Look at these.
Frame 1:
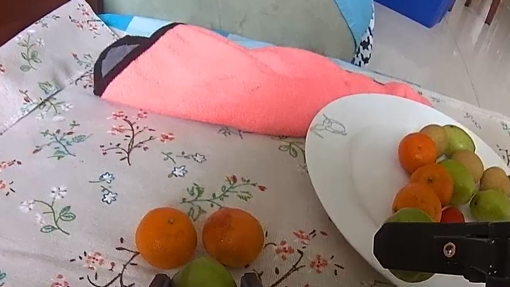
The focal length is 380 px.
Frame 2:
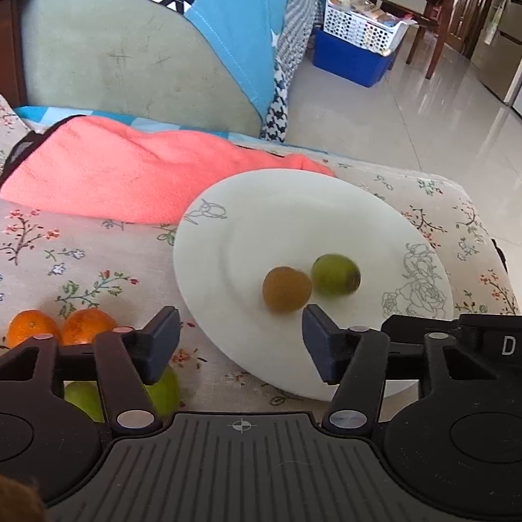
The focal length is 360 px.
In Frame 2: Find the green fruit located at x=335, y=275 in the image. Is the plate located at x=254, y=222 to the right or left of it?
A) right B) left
B

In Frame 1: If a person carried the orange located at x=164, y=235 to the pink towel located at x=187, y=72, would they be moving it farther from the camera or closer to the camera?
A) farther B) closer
A

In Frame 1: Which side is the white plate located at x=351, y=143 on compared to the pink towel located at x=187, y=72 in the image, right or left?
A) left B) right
B

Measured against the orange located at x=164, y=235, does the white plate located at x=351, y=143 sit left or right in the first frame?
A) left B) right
B

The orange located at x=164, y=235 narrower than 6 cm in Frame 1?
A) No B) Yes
B

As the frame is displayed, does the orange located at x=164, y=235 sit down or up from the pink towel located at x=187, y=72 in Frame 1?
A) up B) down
B

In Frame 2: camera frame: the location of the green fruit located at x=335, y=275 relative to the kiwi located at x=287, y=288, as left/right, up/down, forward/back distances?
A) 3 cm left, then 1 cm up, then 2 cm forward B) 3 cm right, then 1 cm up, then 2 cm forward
B

